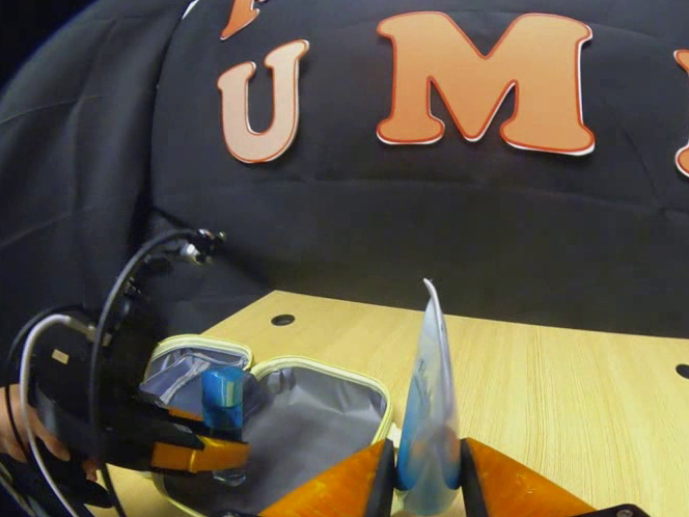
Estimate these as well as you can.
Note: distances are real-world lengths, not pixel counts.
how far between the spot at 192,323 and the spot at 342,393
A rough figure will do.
approx 20 inches
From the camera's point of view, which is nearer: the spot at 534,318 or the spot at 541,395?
The spot at 541,395 is closer to the camera.
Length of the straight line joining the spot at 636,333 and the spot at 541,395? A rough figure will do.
~13 inches
